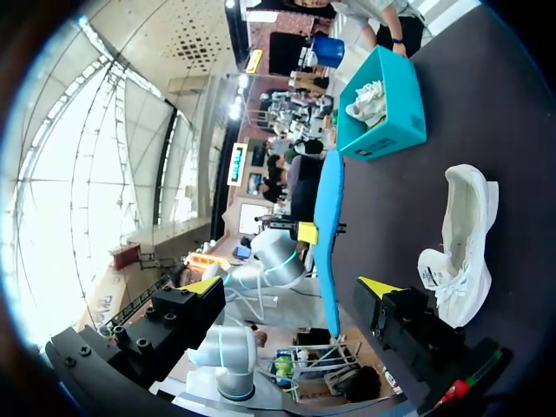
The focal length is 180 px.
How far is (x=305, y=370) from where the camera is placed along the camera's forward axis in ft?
4.58

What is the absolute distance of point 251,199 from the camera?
7.37 m

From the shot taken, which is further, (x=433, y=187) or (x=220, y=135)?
(x=220, y=135)

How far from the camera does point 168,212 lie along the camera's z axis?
18.135 feet

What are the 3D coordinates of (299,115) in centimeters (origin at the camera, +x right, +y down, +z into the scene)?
(25.7, -279.2, 464.2)

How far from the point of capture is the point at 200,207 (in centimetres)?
719.0

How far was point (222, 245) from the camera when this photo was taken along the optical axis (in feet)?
22.03

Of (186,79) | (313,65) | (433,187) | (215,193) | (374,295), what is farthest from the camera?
(215,193)

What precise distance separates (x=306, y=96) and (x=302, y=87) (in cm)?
93.3

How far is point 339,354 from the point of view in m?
1.64

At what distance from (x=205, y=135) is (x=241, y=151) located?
167.6cm

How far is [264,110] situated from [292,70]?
193.4 centimetres

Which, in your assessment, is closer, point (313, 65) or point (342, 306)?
point (342, 306)

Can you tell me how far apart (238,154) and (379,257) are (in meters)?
7.46

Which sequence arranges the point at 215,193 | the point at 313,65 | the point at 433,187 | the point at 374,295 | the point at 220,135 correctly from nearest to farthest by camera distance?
1. the point at 374,295
2. the point at 433,187
3. the point at 313,65
4. the point at 220,135
5. the point at 215,193

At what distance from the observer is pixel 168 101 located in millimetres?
4294

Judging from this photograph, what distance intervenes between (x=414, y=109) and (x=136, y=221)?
20.351 feet

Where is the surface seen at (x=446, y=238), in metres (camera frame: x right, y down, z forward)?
(0.247, 0.039, 0.210)

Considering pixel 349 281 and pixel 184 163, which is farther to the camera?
pixel 184 163

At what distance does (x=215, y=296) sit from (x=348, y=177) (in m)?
0.89

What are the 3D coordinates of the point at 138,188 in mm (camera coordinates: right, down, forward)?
(-4528, -743, 4039)

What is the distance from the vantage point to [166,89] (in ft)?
13.11

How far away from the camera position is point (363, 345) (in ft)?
4.75
